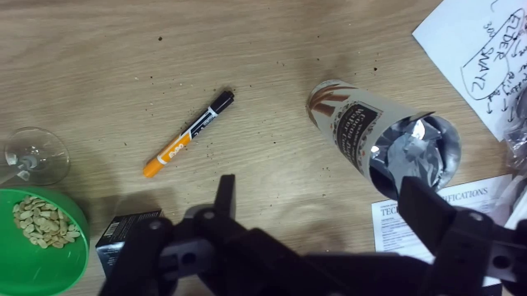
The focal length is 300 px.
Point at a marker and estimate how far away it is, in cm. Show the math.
Pixel: (224, 100)
Opposite edges: (144, 175), (232, 92)
Apparent span = √((232 - 144)² + (175 - 92)²) = 121 px
Physical span ≈ 15.7 cm
Depth = focal length · physical span / apparent span = 300 · 15.7 / 121 = 38.9 cm
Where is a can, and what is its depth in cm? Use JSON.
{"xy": [352, 114], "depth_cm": 24.6}
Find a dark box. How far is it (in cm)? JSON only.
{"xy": [110, 243], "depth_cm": 36.8}
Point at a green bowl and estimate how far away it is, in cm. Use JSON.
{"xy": [41, 271], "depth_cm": 40.9}
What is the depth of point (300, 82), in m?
0.38
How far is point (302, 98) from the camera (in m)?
0.38
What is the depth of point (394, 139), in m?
0.19
